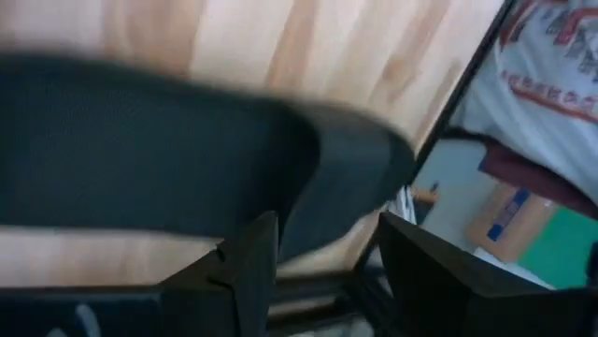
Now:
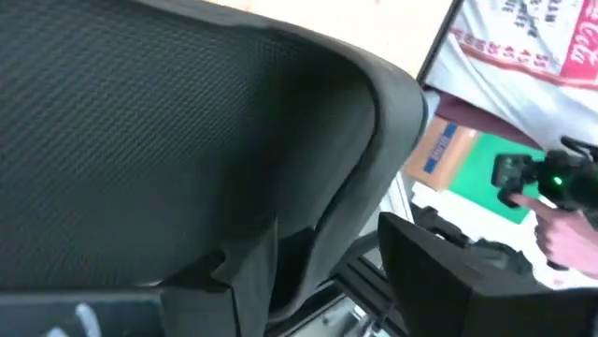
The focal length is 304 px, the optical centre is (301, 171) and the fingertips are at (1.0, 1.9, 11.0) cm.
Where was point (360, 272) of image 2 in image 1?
[371, 292]
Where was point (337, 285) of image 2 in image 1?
[350, 301]
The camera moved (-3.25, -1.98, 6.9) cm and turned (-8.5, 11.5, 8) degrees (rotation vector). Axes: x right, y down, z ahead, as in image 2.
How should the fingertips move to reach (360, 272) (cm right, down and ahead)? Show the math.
Same point in image 1: (371, 292)
Lens distortion: small
With the camera's turn undone = (371, 292) rotated by (8.5, -11.5, -8) degrees = (319, 234)
Shift in x = 319 - 360 = -41 px
Pixels from centre = 319 - 301 = 18 px
Depth = (focal length × move right - pixels from centre × move ahead) / shift = (304 × (-3.25) - 18 × 6.9) / (-41) = (-988 - 124.2) / (-41) = -1112.2 / (-41) = 27.1 cm
Right of the camera = (x - centre x) × depth / focal length = (360 - 301) × 27.1 / 304 = 5.3 cm
Down from the camera = (y - centre y) × depth / focal length = (272 - 171) × 27.1 / 304 = 9.0 cm
Offset = (right, down, depth) - fingertips = (5.3, 9.0, 27.1) - (1.0, 1.9, 11.0) = (4.3, 7.1, 16.1) cm
Would the fingertips close on that exact spot? no
